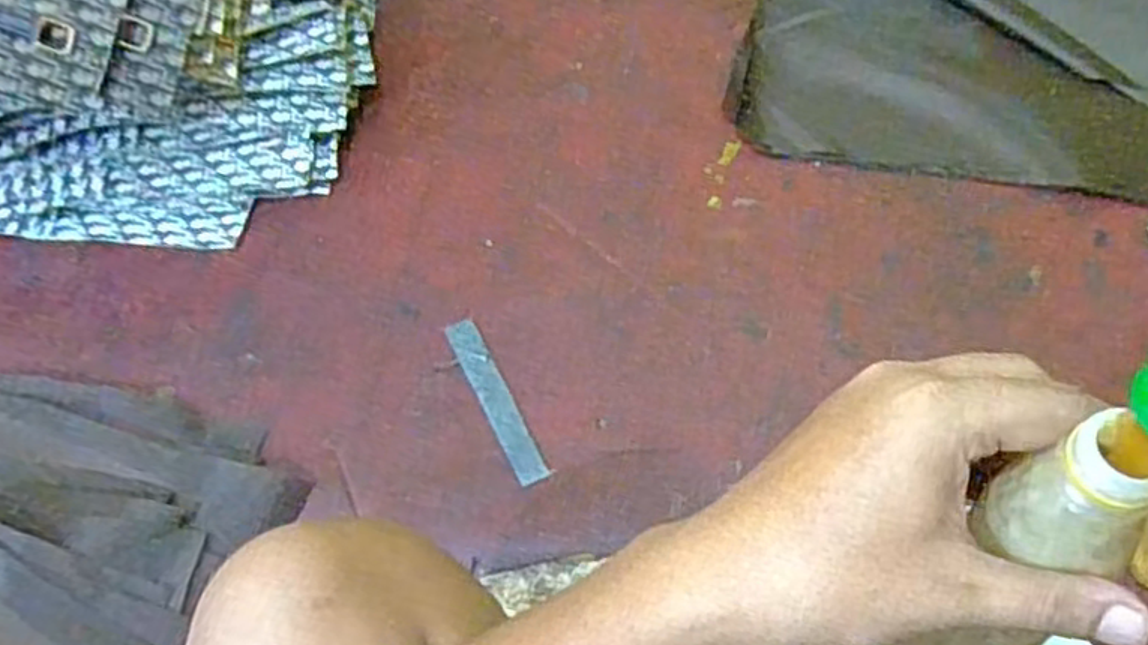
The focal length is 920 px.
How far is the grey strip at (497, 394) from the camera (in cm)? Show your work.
Edge pixels: (455, 323), (538, 484)
Actual size ~ 14.2 cm
Size in pixels = sqrt((538 - 455)**2 + (484 - 323)**2) = 181 px
Depth = focal length * actual size / size in pixels = 920 * 14.2 / 181 = 72.2 cm
